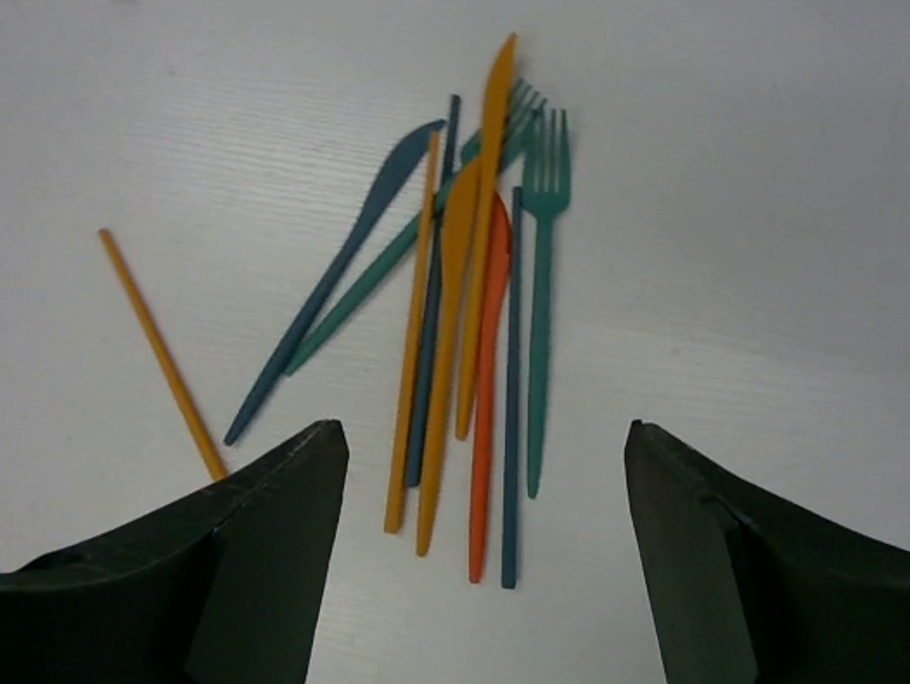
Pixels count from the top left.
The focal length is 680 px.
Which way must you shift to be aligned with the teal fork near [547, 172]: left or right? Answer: For the teal fork near [547, 172], it's right.
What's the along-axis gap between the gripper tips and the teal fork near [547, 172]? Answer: Close to 18.8 centimeters.
